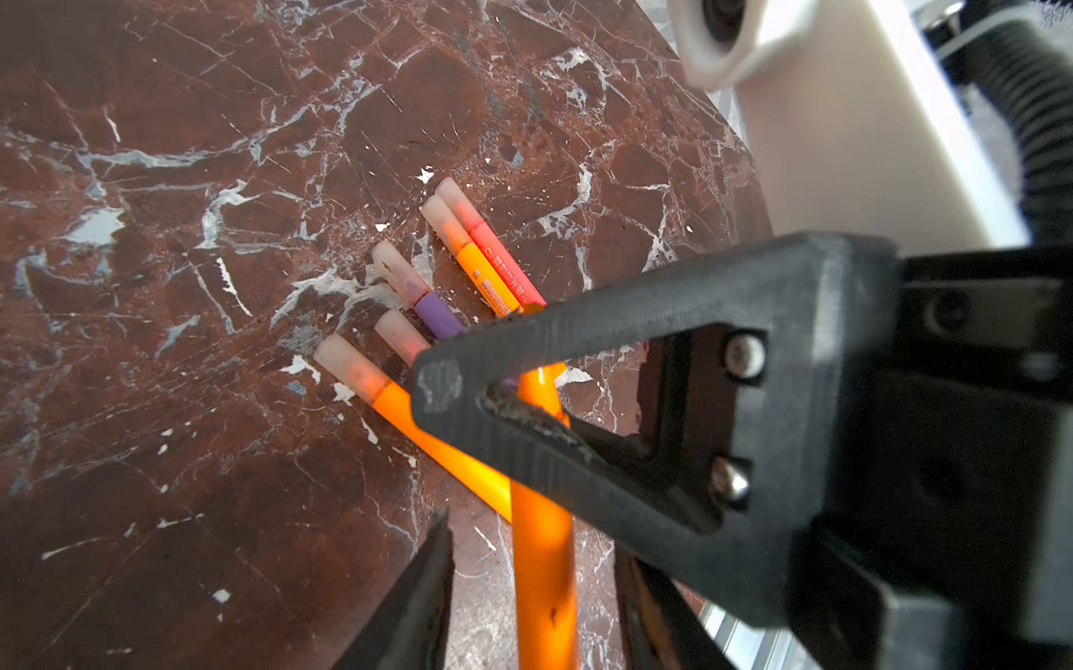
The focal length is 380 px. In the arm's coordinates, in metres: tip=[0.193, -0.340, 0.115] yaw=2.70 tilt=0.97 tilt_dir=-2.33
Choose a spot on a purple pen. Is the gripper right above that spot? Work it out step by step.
Purple pen: pixel (397, 271)
Where the gripper would land: (531, 550)
Offset right in the image ~ -0.038 m
Offset up in the image ~ 0.123 m
Image right, in the arm's axes = (cos(yaw), sin(yaw)) = (cos(2.70), sin(2.70)) = (-0.904, 0.427)
Image up, in the arm's axes = (-sin(yaw), cos(yaw)) = (-0.427, -0.904)
Move = offset right * image right + offset up * image up = -0.038 * (-0.904, 0.427) + 0.123 * (-0.427, -0.904) = (-0.018, -0.127) m
Goal = tip + move = (0.193, -0.340) + (-0.018, -0.127) = (0.175, -0.467) m
Distance to move = sqrt((-0.018)**2 + (-0.127)**2) = 0.128 m
Lined up (within 0.02 m)? 0.128 >= 0.02, so no
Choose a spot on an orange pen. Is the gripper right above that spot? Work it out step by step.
Orange pen: pixel (341, 359)
Where the gripper would land: (531, 550)
Offset right in the image ~ -0.057 m
Offset up in the image ~ 0.073 m
Image right, in the arm's axes = (cos(yaw), sin(yaw)) = (cos(2.70), sin(2.70)) = (-0.904, 0.427)
Image up, in the arm's axes = (-sin(yaw), cos(yaw)) = (-0.427, -0.904)
Move = offset right * image right + offset up * image up = -0.057 * (-0.904, 0.427) + 0.073 * (-0.427, -0.904) = (0.020, -0.090) m
Goal = tip + move = (0.193, -0.340) + (0.020, -0.090) = (0.213, -0.430) m
Distance to move = sqrt(0.020**2 + (-0.090)**2) = 0.092 m
Lined up (within 0.02 m)? 0.092 >= 0.02, so no
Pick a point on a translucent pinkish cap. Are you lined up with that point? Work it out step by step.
Translucent pinkish cap: pixel (437, 215)
Where the gripper would land: (531, 550)
Offset right in the image ~ -0.020 m
Offset up in the image ~ 0.166 m
Image right, in the arm's axes = (cos(yaw), sin(yaw)) = (cos(2.70), sin(2.70)) = (-0.904, 0.427)
Image up, in the arm's axes = (-sin(yaw), cos(yaw)) = (-0.427, -0.904)
Move = offset right * image right + offset up * image up = -0.020 * (-0.904, 0.427) + 0.166 * (-0.427, -0.904) = (-0.053, -0.159) m
Goal = tip + move = (0.193, -0.340) + (-0.053, -0.159) = (0.140, -0.499) m
Distance to move = sqrt((-0.053)**2 + (-0.159)**2) = 0.168 m
Lined up (within 0.02 m)? 0.168 >= 0.02, so no
